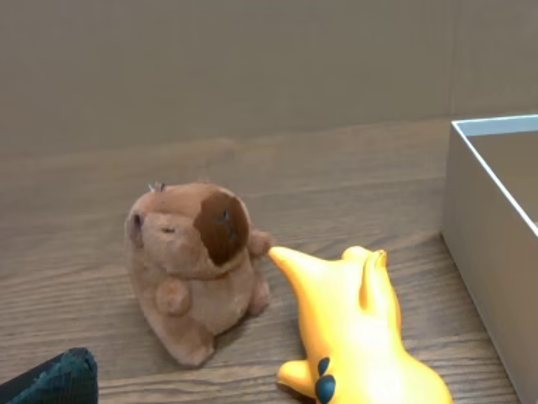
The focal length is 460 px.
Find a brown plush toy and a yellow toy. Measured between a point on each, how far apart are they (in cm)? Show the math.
Brown plush toy: at (198, 246), depth ≈ 25.8 cm
Yellow toy: at (383, 394), depth ≈ 20.1 cm
Gap in the image plane ≈ 11.4 cm
Depth gap = 25.8 - 20.1 = 5.7 cm
Total distance = sqrt(gap in the image plane^2 + depth gap^2) = sqrt(11.4^2 + 5.7^2) = 12.7 cm
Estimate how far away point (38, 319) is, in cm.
34.1
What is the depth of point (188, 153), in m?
0.574
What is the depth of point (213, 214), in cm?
26.4
